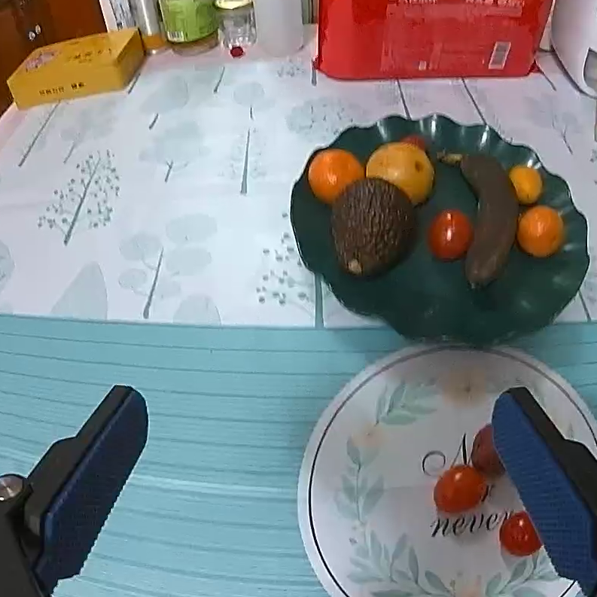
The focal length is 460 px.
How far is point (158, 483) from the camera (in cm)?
25.1
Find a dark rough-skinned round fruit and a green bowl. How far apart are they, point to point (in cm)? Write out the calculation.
Dark rough-skinned round fruit: at (373, 217), depth ≈ 30.4 cm
Green bowl: at (427, 298), depth ≈ 32.3 cm
Gap in the image plane ≈ 6.9 cm
Depth gap = 32.3 − 30.4 = 1.9 cm
Straight-line distance = √(gap in the image plane² + depth gap²) = √(6.9² + 1.9²) = 7.2 cm
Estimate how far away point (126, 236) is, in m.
0.37
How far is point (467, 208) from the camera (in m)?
0.37
